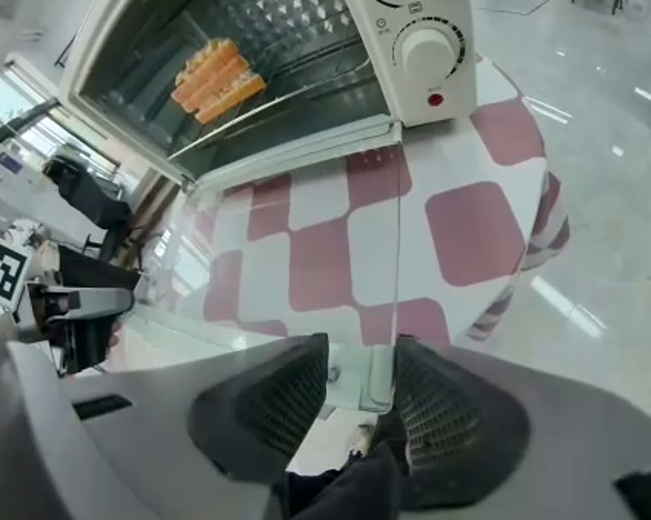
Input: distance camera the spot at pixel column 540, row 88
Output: Estimated at 749 millimetres.
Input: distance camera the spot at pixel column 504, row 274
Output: Estimated at 140 millimetres.
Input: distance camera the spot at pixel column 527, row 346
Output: Estimated at 656 millimetres.
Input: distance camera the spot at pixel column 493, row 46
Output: Estimated at 948 millimetres.
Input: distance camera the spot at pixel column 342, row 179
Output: Estimated at 235 millimetres.
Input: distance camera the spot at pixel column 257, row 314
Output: Estimated at 239 millimetres.
